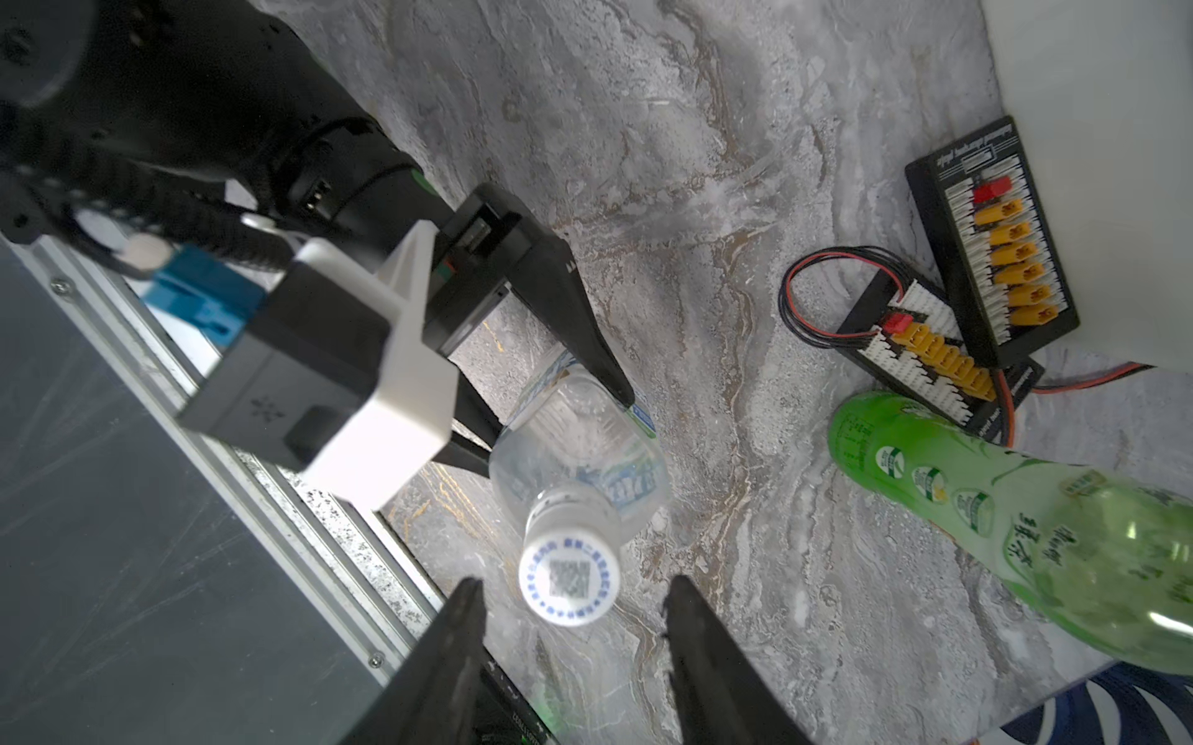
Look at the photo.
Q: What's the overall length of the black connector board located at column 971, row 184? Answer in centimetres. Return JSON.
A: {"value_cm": 14}
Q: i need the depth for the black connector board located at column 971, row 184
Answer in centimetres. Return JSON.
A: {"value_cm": 27}
